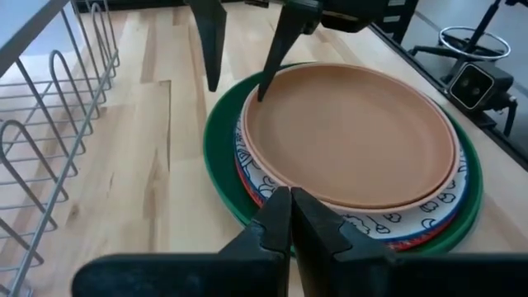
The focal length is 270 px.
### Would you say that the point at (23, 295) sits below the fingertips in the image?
Yes.

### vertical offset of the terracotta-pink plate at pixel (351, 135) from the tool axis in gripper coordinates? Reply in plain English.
In the tool frame, the vertical correction needed to align with the terracotta-pink plate at pixel (351, 135) is 2.3 cm down.

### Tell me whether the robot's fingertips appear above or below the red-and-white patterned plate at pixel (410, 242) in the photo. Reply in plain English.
The robot's fingertips appear above the red-and-white patterned plate at pixel (410, 242) in the photo.

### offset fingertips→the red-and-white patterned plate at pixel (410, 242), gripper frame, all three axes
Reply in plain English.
Should be 9.3 cm to the right, 7.1 cm down and 6.0 cm forward.

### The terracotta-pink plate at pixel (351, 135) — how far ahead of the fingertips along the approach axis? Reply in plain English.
Around 16.6 cm to go.

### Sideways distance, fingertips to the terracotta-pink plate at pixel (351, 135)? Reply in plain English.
It's 7.6 cm to the right.

